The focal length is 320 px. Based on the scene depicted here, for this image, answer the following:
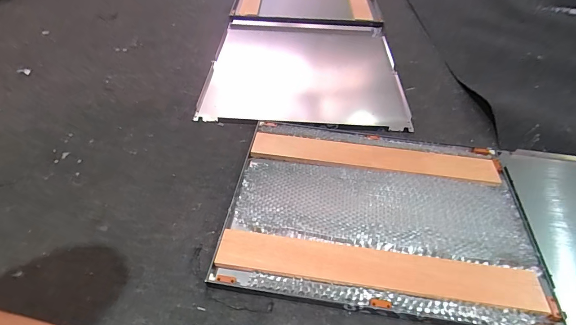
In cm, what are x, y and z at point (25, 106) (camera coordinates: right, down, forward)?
(-68.0, -14.4, 83.4)

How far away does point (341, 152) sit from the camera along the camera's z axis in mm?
723

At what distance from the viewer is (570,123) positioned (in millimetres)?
807

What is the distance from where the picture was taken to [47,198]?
2.084 feet

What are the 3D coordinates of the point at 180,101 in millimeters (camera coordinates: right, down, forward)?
(-286, -164, 861)

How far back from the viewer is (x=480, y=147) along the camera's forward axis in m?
0.760

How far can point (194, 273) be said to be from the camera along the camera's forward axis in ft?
1.786

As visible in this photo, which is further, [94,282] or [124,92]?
[124,92]

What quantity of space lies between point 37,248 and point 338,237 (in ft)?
1.752

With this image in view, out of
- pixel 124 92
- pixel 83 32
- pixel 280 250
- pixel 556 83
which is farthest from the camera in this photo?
pixel 83 32

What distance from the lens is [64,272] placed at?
1.771ft

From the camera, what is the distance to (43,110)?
0.824 metres

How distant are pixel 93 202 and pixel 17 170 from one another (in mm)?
207

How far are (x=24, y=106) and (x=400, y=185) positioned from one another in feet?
3.127

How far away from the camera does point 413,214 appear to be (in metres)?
0.626

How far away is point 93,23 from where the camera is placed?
1.150 meters

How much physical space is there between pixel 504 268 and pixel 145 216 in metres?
0.652

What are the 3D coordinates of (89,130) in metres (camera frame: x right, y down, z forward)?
(-0.479, -0.077, 0.776)

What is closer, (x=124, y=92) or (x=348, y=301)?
(x=348, y=301)

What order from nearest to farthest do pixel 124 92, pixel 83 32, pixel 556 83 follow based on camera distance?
pixel 124 92 → pixel 556 83 → pixel 83 32

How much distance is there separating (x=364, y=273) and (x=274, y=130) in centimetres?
38.5

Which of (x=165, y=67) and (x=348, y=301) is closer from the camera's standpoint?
(x=348, y=301)

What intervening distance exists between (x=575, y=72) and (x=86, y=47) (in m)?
1.573
